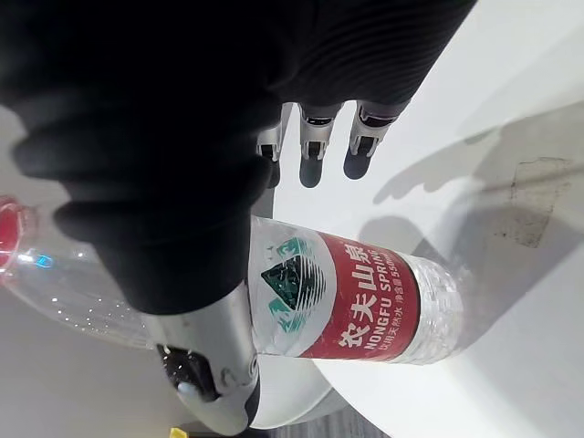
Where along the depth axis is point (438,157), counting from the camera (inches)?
Maybe 6.7 inches.
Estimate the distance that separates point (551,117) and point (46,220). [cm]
roughly 19.3 centimeters
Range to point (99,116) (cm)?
Point (99,116) sits about 3.8 centimeters away.
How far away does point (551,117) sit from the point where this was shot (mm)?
It's 116 millimeters away.
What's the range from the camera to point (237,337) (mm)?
About 65 millimeters.
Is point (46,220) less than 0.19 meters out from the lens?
yep
